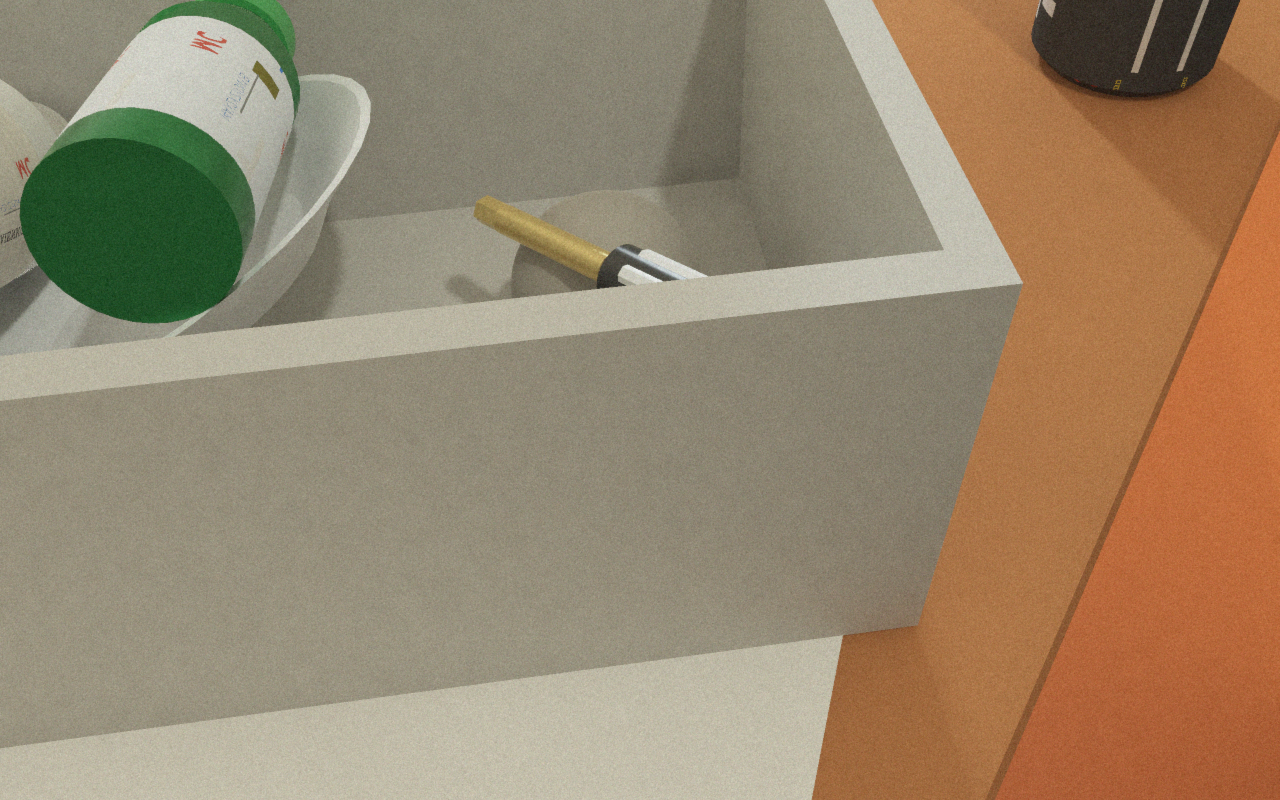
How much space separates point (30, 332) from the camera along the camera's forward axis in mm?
312

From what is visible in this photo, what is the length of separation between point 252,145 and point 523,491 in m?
0.100

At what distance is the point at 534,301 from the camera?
199mm

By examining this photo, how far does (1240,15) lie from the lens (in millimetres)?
481

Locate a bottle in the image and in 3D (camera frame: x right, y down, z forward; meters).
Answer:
(168, 163), at (-0.093, -0.047, 0.218)

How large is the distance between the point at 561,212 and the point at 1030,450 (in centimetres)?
15.4

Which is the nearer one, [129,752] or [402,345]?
[402,345]

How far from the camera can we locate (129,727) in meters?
0.274

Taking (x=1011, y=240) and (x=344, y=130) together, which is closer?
(x=344, y=130)

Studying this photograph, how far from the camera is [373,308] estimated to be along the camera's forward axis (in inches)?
14.54

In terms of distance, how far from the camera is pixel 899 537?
0.255 m

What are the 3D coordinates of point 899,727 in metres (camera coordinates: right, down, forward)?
(0.064, 0.080, 0.271)

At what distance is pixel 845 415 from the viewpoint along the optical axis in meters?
0.219

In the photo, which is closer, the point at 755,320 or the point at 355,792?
the point at 755,320

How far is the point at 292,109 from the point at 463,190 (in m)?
0.115

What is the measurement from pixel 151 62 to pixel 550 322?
12.2cm

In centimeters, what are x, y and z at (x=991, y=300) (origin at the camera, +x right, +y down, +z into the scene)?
(6.4, -1.8, 20.0)

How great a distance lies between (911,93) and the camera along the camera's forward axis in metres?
0.238
